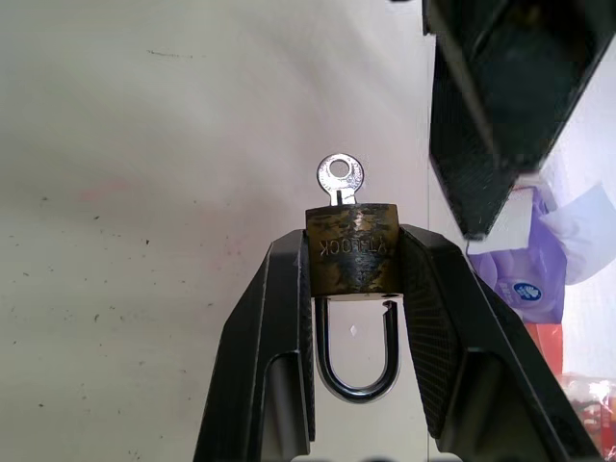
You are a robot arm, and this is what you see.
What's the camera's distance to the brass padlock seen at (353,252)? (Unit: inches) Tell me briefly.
The distance between the lens and the brass padlock seen at (353,252) is 3.5 in.
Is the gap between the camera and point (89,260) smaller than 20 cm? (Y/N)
Y.
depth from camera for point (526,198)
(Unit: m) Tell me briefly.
From the viewpoint of this photo, point (526,198) is 0.348 m away.
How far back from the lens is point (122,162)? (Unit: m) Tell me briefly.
Along the camera's viewing axis, point (122,162) is 0.129 m out.
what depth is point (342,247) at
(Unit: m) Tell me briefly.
In this image, the depth of point (342,247) is roughly 0.091 m.
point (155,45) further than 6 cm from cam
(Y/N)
Y.
